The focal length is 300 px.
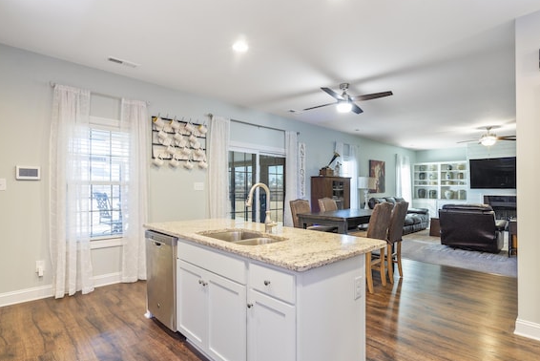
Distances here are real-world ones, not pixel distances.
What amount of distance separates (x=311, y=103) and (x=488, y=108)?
3180mm

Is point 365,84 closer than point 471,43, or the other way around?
point 471,43

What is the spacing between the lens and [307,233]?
2.29m

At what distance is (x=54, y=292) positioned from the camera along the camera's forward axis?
3.42m

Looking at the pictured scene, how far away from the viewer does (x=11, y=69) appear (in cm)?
330

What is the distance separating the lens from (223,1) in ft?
7.95

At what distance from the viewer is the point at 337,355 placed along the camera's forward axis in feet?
5.14

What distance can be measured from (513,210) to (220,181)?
8630 mm

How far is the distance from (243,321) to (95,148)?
314 centimetres

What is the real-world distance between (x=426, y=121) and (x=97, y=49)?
19.7 ft

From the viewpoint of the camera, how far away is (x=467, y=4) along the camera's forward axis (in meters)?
2.37

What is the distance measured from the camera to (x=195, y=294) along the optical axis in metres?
2.16

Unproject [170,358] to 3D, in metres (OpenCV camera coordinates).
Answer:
(-0.70, 1.26, 2.13)

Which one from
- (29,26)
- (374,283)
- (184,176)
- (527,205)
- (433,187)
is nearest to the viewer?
(527,205)

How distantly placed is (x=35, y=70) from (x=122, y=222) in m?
1.94

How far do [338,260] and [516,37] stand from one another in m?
2.58

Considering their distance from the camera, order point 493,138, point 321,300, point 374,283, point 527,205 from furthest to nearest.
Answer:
point 493,138 → point 374,283 → point 527,205 → point 321,300

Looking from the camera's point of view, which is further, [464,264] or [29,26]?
[464,264]

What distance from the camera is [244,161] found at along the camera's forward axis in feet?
18.0

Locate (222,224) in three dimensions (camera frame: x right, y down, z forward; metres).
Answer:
(-0.44, 0.42, 2.83)

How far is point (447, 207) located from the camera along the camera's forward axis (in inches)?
222

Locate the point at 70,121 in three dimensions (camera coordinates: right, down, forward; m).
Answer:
(-2.27, -0.66, 3.55)

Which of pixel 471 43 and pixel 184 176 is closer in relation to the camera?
pixel 471 43
